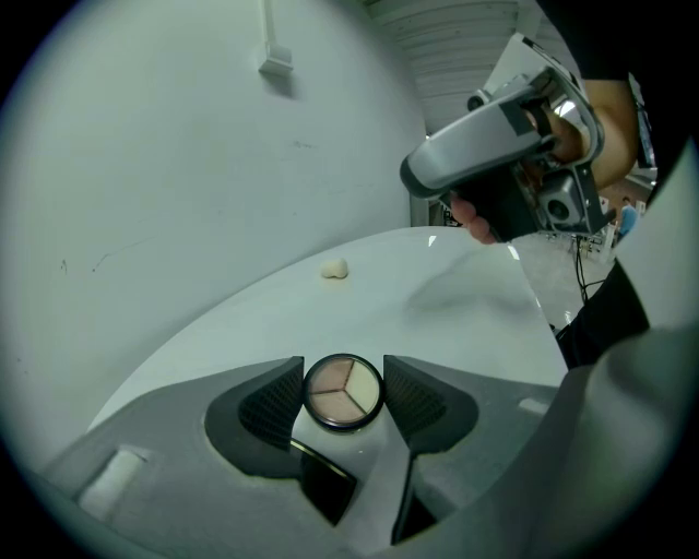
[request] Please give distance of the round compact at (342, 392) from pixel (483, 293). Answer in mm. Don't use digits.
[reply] Two hundred fifty-four millimetres.
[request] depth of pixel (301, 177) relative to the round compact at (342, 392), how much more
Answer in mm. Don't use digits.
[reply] Three hundred twenty-seven millimetres.
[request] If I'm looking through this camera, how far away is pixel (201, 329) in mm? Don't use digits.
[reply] Two hundred twenty-five millimetres.
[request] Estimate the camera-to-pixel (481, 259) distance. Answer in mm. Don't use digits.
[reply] Three hundred eight millimetres.
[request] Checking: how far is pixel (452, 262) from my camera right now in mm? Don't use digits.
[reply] Three hundred fifteen millimetres.
